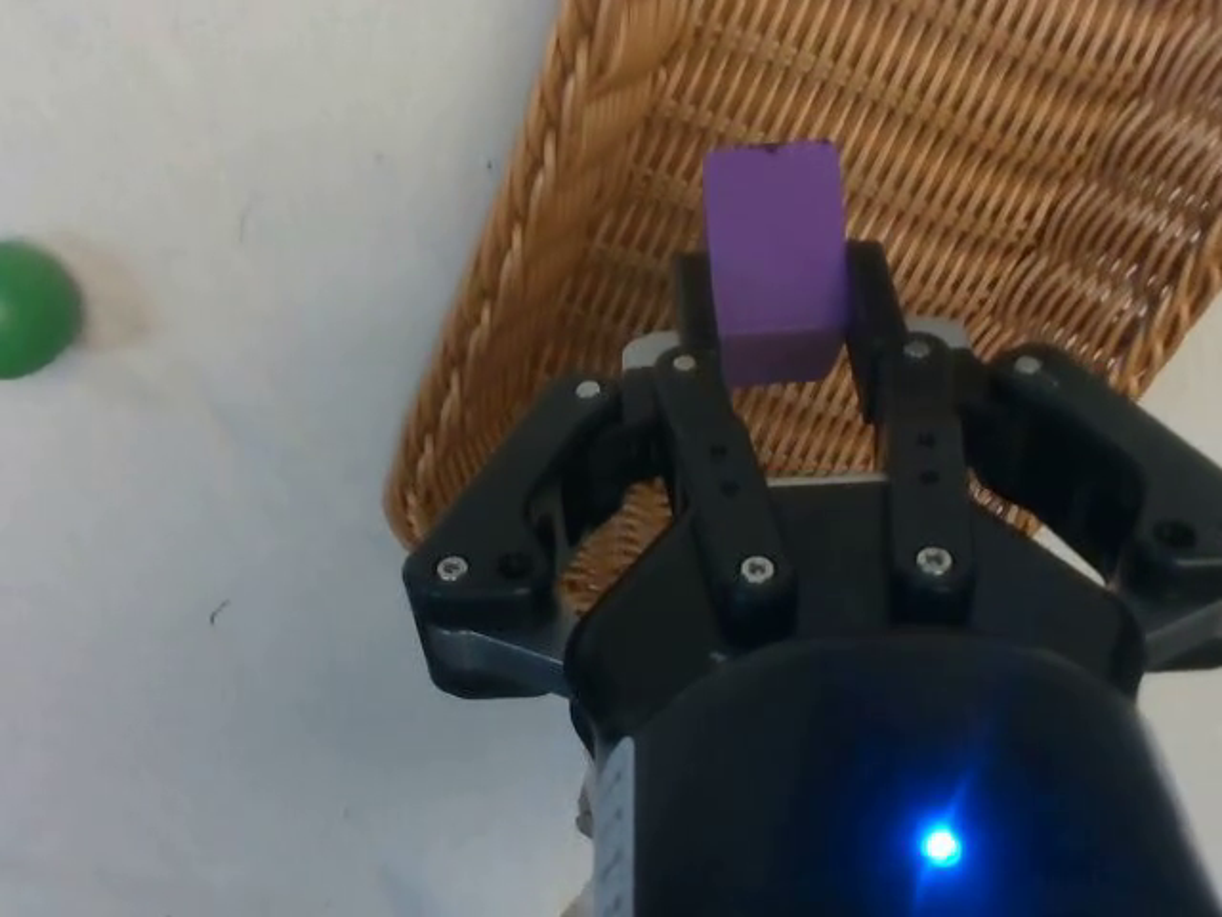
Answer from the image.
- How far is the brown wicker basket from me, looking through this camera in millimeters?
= 355
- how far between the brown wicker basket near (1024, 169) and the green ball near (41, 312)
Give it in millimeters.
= 307
